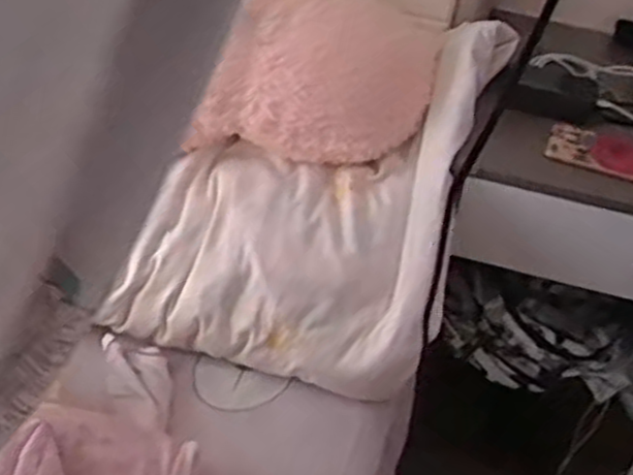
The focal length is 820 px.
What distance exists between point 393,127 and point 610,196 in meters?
0.34

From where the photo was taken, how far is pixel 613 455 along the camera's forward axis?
60.02 inches

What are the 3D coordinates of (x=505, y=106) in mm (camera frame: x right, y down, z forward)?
(292, -202, 1253)

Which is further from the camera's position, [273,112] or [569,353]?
[569,353]

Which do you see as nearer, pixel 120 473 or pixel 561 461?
pixel 120 473

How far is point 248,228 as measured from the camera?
1.17 meters

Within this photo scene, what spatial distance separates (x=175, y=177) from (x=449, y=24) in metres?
0.58

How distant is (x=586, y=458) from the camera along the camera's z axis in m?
1.53

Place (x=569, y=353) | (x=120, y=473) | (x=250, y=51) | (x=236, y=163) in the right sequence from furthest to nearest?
(x=569, y=353) → (x=236, y=163) → (x=250, y=51) → (x=120, y=473)

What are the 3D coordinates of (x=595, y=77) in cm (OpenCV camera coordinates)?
(46.5, -26.6, 135.0)

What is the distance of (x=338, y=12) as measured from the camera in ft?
3.97

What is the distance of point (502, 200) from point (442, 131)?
14.1cm

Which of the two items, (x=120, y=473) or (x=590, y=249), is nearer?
(x=120, y=473)

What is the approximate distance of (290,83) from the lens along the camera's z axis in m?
1.17

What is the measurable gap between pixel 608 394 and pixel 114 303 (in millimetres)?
932

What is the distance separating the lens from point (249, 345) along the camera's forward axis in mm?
1183

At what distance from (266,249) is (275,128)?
0.604ft

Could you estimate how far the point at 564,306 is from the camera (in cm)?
147.8

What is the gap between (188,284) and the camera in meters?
1.18

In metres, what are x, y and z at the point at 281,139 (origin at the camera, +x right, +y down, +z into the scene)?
(-0.052, -0.145, 1.218)

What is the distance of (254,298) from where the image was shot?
1167mm

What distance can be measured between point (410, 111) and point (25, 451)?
706 mm

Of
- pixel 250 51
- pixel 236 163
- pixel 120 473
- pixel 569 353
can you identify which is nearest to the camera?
pixel 120 473
